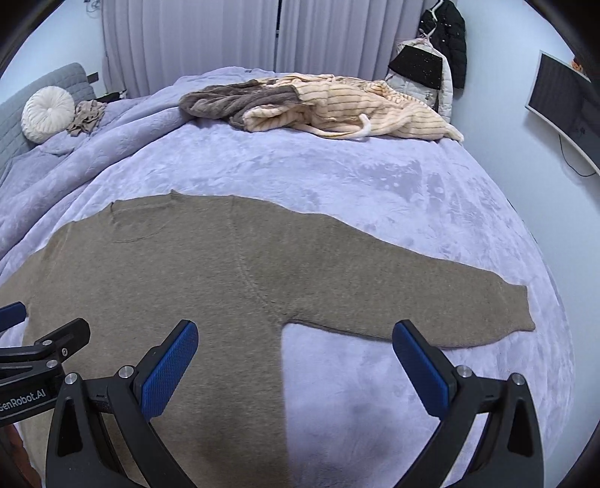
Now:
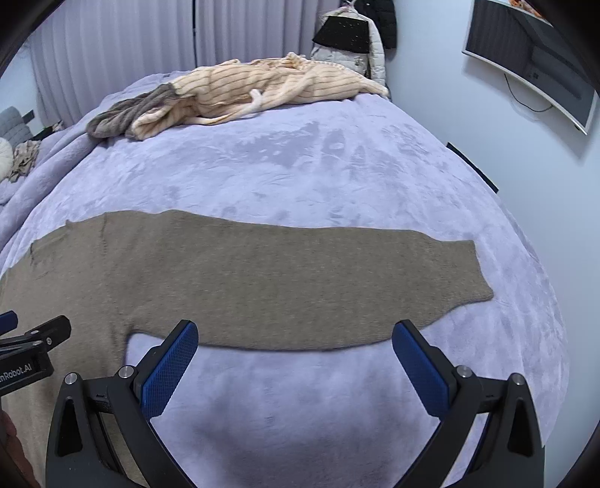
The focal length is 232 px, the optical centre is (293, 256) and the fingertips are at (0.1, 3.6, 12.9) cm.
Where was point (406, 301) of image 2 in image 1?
[488, 321]
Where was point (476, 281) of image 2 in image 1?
[526, 315]
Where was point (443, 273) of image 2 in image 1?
[509, 306]
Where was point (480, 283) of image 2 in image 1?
[528, 317]
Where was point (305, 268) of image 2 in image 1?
[431, 287]
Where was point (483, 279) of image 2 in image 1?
[529, 315]
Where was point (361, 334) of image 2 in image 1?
[466, 339]
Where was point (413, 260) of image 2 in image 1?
[493, 293]
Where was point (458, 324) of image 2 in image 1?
[513, 343]
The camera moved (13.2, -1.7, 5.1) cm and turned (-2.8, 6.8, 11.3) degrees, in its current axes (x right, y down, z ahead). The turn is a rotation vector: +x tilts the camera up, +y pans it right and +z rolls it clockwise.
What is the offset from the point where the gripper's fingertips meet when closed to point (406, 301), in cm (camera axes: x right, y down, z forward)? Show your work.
Match in image 1: (488, 321)
Lens distortion: too large to triangulate
Estimated depth ≈ 19.0 cm
Right of the camera ≈ 10.3 cm
Down from the camera ≈ 4.0 cm
Offset = (right, down, depth) - fingertips = (10.3, 4.0, 19.0) - (0.1, 3.6, 12.9) = (10.2, 0.4, 6.1) cm
If I closed now, would that point be between the fingertips? no
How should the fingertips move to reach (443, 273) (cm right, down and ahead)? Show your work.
Match in image 1: (509, 306)
Lens distortion: too large to triangulate
Estimated depth ≈ 20.3 cm
Right of the camera ≈ 15.5 cm
Down from the camera ≈ 1.7 cm
Offset = (right, down, depth) - fingertips = (15.5, 1.7, 20.3) - (0.1, 3.6, 12.9) = (15.4, -1.9, 7.4) cm
If I closed now, would that point be between the fingertips? no
